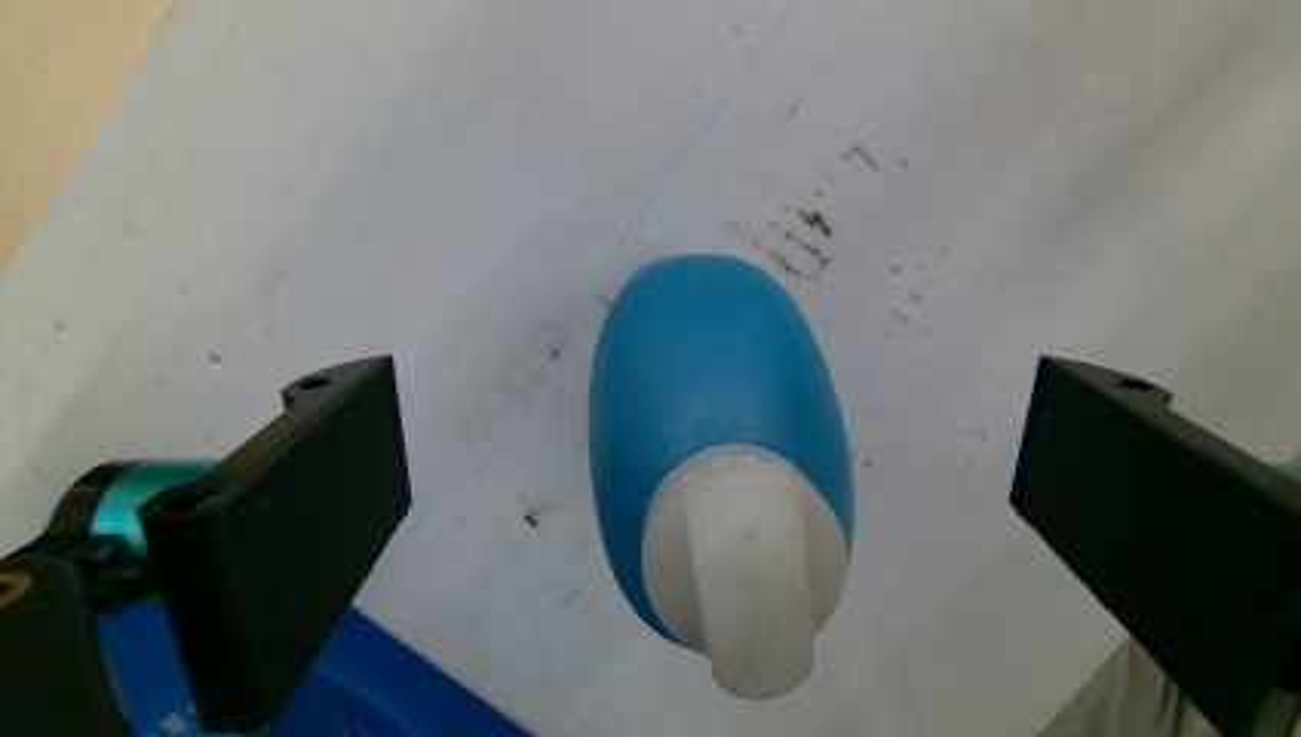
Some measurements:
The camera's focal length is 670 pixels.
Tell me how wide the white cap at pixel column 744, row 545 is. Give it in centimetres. 3.2cm
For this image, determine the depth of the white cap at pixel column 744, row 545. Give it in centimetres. 9.8cm
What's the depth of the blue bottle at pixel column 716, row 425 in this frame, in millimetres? 119mm
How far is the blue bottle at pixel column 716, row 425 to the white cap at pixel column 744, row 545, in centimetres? 2.7cm
